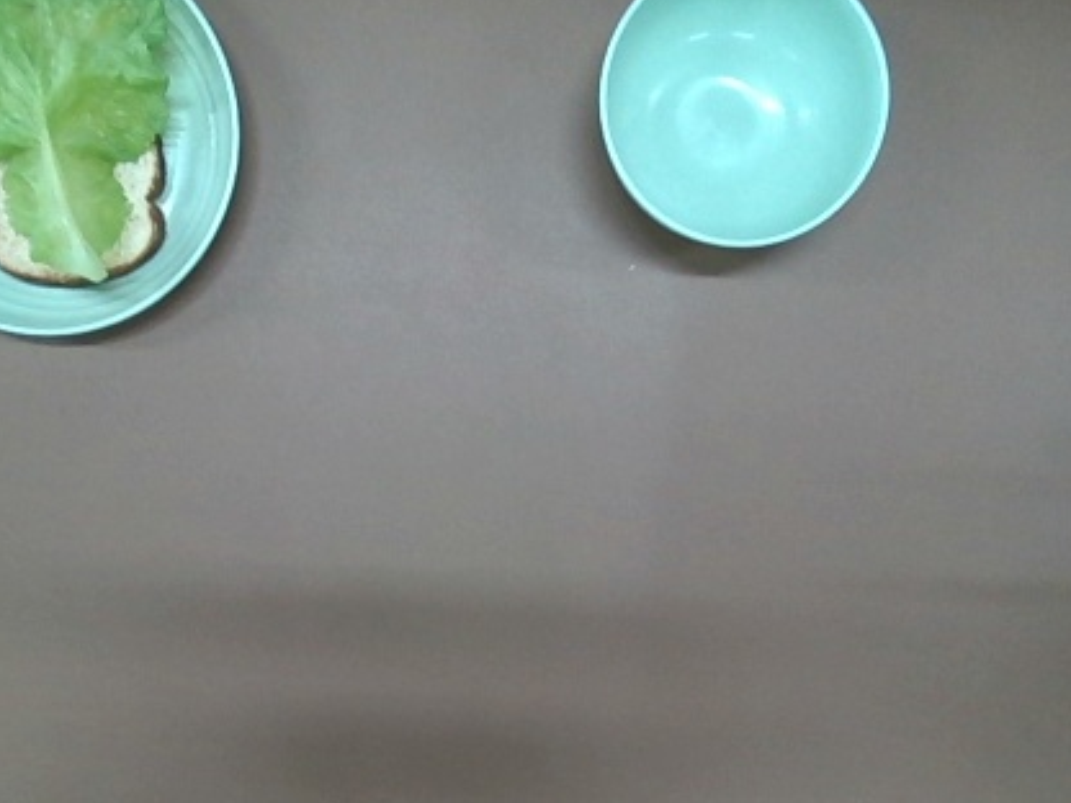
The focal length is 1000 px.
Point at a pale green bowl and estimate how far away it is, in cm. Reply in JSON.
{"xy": [747, 93], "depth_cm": 49.7}
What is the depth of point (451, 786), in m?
0.554
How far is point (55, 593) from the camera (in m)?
0.543
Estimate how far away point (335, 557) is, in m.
0.538
